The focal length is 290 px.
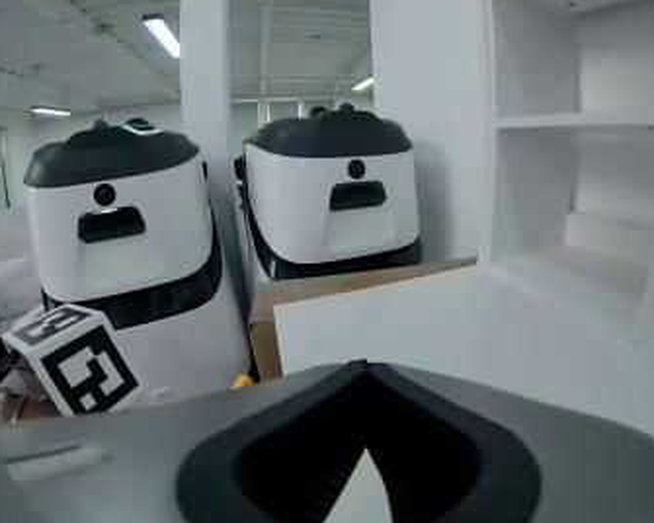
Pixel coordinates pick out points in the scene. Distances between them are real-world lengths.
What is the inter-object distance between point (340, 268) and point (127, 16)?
131.49 inches

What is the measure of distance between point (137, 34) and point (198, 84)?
2.547 meters

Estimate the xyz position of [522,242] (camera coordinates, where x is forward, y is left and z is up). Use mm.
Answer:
(463, -351, 26)

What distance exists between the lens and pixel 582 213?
0.451 m

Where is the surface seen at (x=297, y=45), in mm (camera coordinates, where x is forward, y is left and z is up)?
(3354, 472, 2865)

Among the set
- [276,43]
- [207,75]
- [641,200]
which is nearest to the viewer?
[641,200]

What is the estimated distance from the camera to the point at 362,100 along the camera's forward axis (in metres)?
4.299

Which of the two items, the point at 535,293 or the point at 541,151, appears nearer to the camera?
the point at 535,293

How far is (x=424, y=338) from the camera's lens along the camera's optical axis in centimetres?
33.1

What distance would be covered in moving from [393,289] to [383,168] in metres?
0.447

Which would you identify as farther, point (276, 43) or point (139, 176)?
point (276, 43)

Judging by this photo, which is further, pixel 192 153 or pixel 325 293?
pixel 192 153

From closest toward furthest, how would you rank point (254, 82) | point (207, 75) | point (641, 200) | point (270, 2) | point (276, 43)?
1. point (641, 200)
2. point (207, 75)
3. point (270, 2)
4. point (276, 43)
5. point (254, 82)

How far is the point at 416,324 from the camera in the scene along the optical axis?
35.6 cm

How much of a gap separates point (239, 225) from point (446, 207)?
97.1cm

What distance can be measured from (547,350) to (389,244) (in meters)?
0.596

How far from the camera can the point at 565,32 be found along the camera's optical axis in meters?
0.335

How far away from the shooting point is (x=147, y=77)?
3.704 m

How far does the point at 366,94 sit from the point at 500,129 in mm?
4563

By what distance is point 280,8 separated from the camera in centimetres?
234.8

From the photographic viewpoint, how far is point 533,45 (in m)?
0.336

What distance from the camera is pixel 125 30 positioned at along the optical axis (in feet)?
7.535

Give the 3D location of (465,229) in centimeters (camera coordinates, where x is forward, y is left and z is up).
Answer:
(86.7, -43.9, 9.6)
